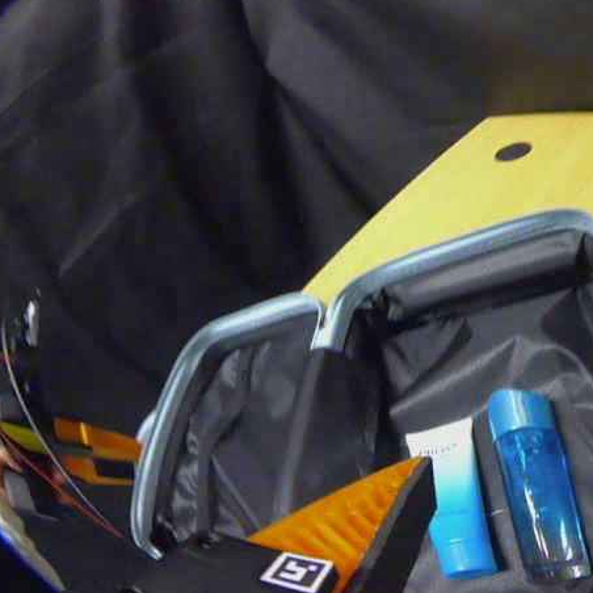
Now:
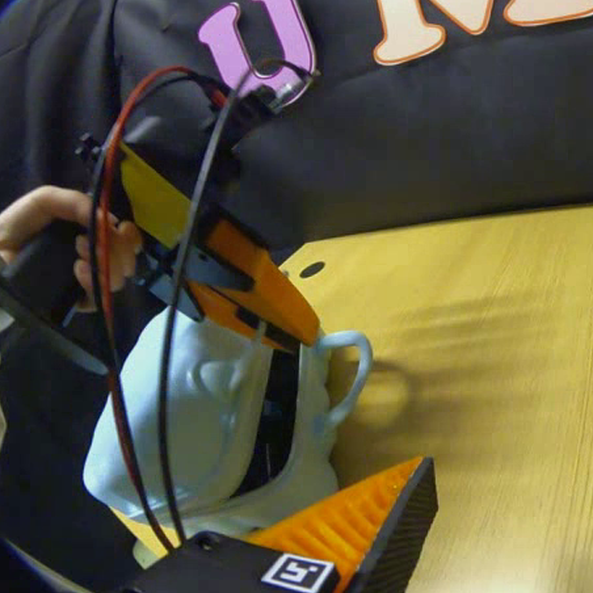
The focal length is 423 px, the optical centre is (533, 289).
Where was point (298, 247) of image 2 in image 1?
[478, 121]
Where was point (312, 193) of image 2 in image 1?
[516, 52]
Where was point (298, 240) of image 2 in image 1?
[477, 112]
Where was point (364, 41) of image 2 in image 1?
out of view
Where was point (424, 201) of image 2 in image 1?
out of view
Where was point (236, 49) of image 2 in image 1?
out of view
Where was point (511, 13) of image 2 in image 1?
out of view
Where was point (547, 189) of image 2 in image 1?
out of view
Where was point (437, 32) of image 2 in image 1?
out of view
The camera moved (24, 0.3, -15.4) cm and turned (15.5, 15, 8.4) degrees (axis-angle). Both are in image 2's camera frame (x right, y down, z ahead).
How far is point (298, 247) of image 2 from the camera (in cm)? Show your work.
Same point in image 1: (478, 121)
Lens distortion: too large to triangulate
Depth by eye: about 88.6 cm
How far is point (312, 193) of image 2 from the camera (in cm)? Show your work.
Same point in image 1: (516, 52)
Lens distortion: too large to triangulate
Depth by eye: about 77.2 cm
